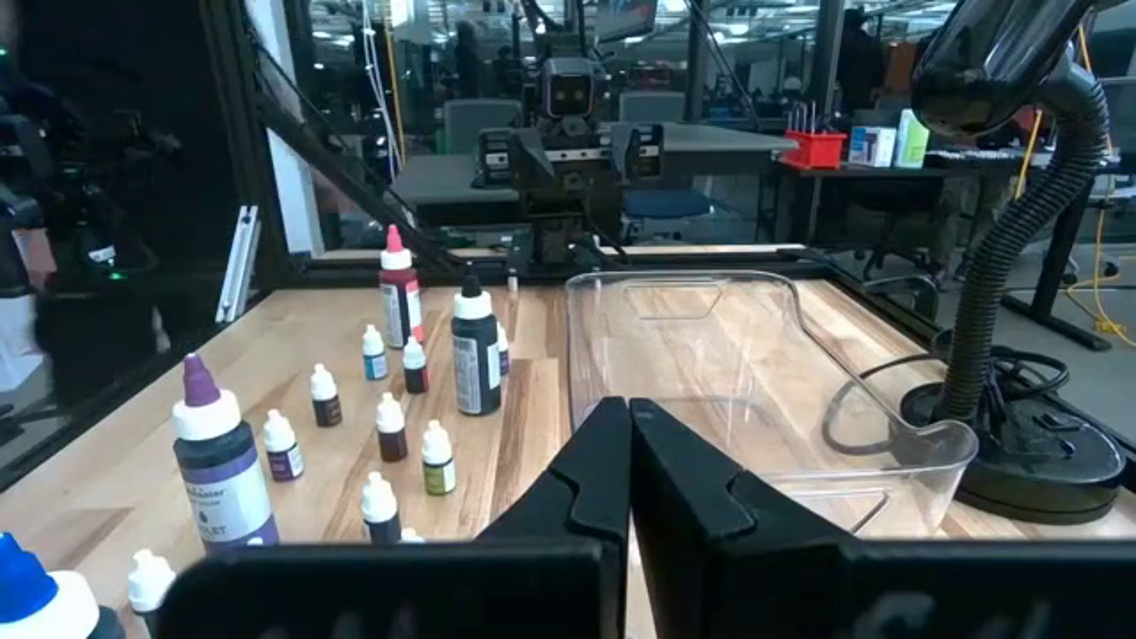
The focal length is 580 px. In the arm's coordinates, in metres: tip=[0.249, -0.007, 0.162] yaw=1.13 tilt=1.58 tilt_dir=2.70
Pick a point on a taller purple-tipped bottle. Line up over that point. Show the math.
Taller purple-tipped bottle: at (215, 446)
Where the gripper would land: below the picture
Gap right in the picture ≈ -0.193 m
Gap up in the picture ≈ 0.148 m
Picture right, in the arm's axes = (cos(yaw), sin(yaw)) = (cos(1.13), sin(1.13)) = (0.427, 0.904)
Picture up, in the arm's axes = (-sin(yaw), cos(yaw)) = (-0.904, 0.427)
Move = gap right × picture right + gap up × picture up = -0.193 × (0.427, 0.904) + 0.148 × (-0.904, 0.427) = (-0.216, -0.111) m
Goal = tip + move = (0.249, -0.007) + (-0.216, -0.111) = (0.033, -0.118) m
Distance to move = √((-0.216)² + (-0.111)²) = 0.243 m
Already lined up (within 0.02 m)? 0.243 ≥ 0.02, so no
